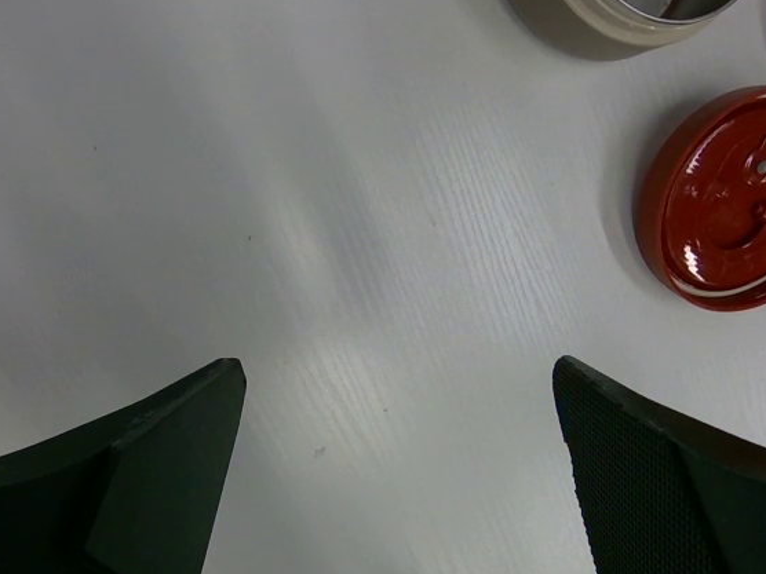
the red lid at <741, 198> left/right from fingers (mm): right: 185
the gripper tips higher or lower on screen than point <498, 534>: higher
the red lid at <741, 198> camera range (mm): 284
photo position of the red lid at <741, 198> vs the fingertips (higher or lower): higher
